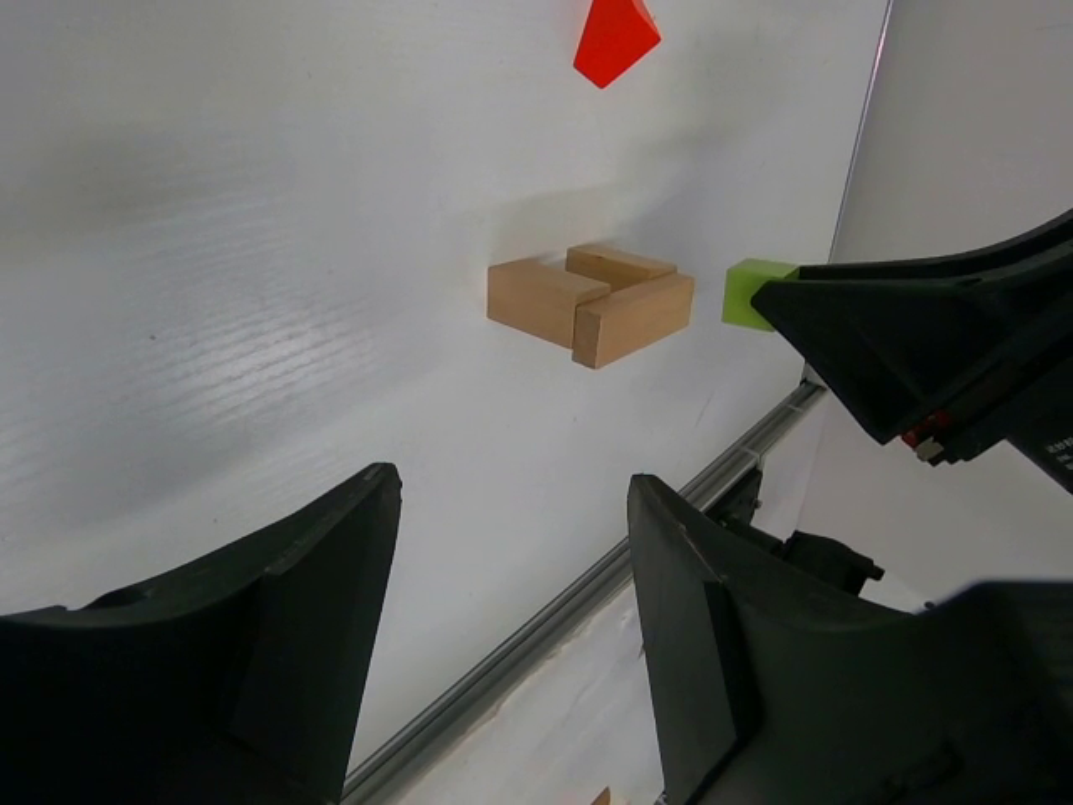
<question>After exchanging the two side halves of this picture, would the right half contain the lime green block located at <750, 275>?</question>
<answer>no</answer>
<question>If I flick the lime green block located at <750, 275> sideways toward whichever left-or-right border of the image is farthest, does it go left or right?</question>
<answer>left</answer>
